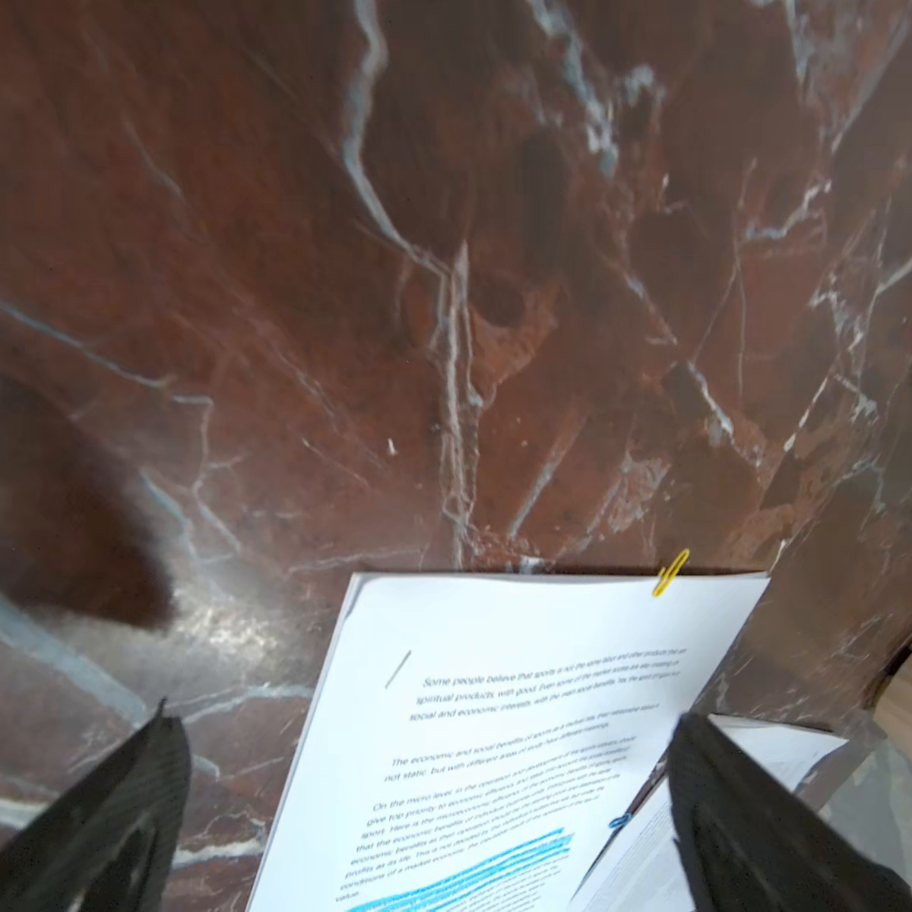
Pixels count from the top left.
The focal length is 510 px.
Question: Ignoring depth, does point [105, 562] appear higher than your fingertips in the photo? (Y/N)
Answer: Y

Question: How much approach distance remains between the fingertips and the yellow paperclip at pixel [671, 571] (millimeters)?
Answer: about 92 mm

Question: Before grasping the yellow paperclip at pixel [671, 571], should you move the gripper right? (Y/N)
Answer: Y

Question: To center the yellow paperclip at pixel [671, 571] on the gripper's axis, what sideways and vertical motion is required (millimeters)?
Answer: right: 94 mm, then down: 37 mm

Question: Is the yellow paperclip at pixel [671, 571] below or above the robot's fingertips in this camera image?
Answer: above

